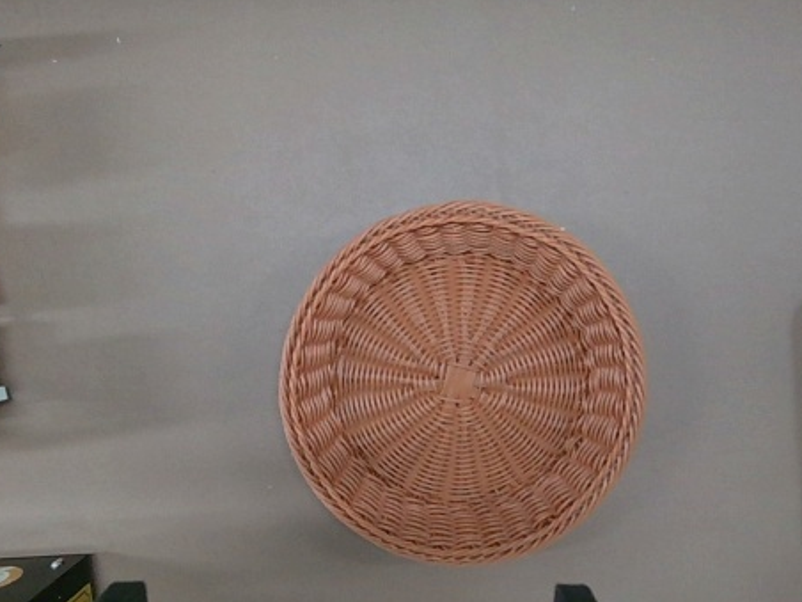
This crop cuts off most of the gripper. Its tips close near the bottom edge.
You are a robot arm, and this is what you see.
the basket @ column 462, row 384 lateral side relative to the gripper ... Right
